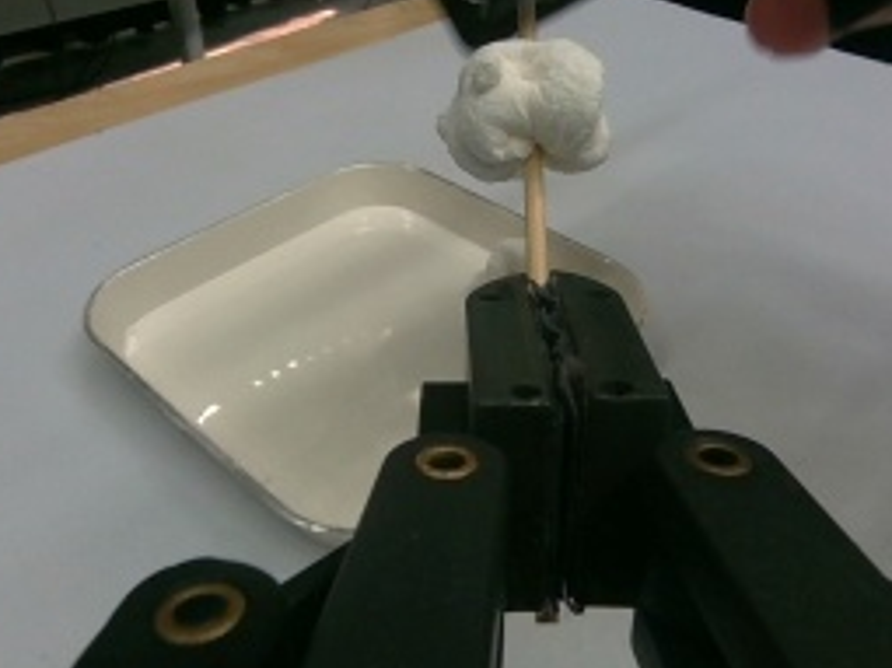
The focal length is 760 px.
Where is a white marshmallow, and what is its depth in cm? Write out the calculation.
Pixel: (529, 96)
Endpoints: (513, 44), (526, 158)
Size in pixels = sqrt((526 - 513)**2 + (158 - 44)**2) = 115 px
True size ~ 2.1 cm
Depth = focal length * true size / size in pixels = 760 * 2.1 / 115 = 13.9 cm
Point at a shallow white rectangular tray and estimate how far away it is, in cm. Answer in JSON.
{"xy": [281, 323], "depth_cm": 27.0}
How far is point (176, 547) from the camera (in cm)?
20.2
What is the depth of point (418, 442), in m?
0.076
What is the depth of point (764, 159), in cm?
38.3
